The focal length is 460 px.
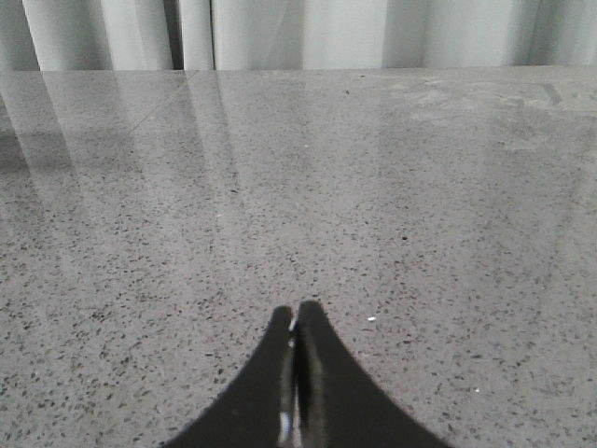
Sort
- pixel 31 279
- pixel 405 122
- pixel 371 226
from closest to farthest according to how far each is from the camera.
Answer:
pixel 31 279
pixel 371 226
pixel 405 122

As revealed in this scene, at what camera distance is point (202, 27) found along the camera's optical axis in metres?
0.619

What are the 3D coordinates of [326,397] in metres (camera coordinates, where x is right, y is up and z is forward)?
(0.005, -0.029, 0.074)

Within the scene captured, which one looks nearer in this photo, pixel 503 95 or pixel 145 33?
pixel 503 95

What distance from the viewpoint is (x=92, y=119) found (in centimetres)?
47.7

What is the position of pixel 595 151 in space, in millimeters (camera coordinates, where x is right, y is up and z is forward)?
(242, 49, 373)

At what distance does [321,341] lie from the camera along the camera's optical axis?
0.304 feet

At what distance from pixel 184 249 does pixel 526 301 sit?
18.3 cm

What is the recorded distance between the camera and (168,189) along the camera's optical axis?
0.334 metres

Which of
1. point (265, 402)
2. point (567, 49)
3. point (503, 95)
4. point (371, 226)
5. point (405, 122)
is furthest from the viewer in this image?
point (567, 49)

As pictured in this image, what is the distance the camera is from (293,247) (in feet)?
0.876

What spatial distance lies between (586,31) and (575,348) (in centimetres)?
56.4

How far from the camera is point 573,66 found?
609mm

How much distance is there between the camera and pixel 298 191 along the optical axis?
0.328 m

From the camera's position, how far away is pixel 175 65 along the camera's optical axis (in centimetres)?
66.4

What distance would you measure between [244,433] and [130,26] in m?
0.662

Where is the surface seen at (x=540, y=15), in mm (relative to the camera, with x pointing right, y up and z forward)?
(326, 263, 617)

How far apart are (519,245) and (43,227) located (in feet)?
0.949

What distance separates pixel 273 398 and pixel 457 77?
0.576m

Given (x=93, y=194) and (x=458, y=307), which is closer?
(x=458, y=307)

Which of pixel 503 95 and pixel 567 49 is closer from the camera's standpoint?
pixel 503 95

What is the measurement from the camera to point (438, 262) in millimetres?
251

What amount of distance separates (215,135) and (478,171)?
0.757 ft
